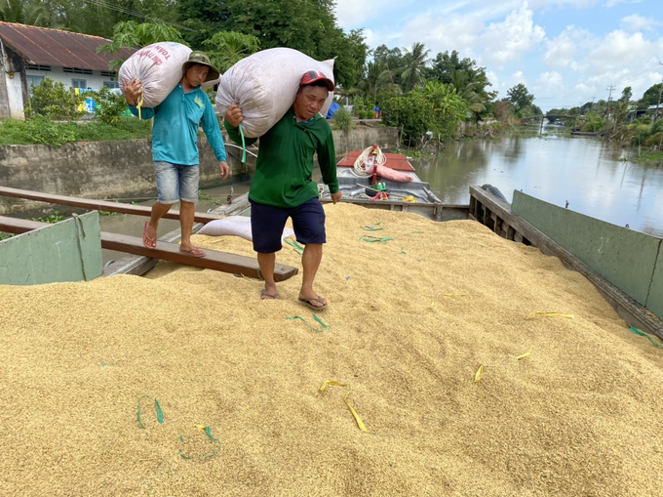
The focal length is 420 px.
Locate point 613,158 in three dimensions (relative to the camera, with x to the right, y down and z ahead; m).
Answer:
(20.79, -6.61, 30.64)

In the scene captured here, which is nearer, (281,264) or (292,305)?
(292,305)

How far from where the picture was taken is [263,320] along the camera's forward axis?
2.48m

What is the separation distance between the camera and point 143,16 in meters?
25.0

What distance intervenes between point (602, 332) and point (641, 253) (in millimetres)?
952

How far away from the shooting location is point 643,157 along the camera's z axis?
2967cm

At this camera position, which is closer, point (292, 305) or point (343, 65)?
point (292, 305)

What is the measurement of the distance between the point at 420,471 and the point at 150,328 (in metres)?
1.48

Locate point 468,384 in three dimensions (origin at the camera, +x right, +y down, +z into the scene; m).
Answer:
(0.67, 0.66, 2.04)

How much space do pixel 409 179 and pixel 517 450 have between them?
27.0 feet

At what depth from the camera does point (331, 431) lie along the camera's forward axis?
165 centimetres

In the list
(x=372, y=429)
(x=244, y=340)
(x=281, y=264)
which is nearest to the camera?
(x=372, y=429)

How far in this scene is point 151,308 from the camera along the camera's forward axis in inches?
92.0

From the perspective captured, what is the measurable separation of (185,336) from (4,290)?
0.91 metres

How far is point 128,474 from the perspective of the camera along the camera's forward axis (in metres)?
1.34

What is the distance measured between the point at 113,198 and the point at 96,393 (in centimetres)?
1082

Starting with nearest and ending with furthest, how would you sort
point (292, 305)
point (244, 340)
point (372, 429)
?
point (372, 429) → point (244, 340) → point (292, 305)

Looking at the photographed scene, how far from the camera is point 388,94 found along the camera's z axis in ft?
118

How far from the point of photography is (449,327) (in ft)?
8.41

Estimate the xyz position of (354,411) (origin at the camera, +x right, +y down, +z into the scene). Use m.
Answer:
(0.10, 0.72, 1.84)

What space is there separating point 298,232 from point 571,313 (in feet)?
6.42

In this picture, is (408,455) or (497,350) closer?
(408,455)

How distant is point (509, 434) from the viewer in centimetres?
169
